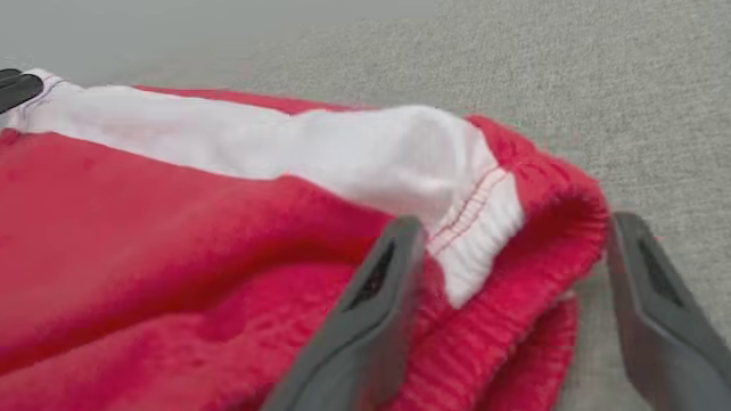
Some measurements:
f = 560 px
Distance of the spot at pixel x=583, y=157 from the lens (inches)?
I'd say 5.4 in.
Compare the depth of the spot at pixel x=83, y=177 and the red elastic waistband at pixel x=509, y=318. Which is farther?
The spot at pixel x=83, y=177 is the more distant one.
Give me the depth of the spot at pixel x=507, y=177. (in inches)
The depth is 4.3 in.
What's the spatial distance between the red elastic waistband at pixel x=509, y=318 and the spot at pixel x=583, y=157 (inches)?
Straight line: 2.2 in.
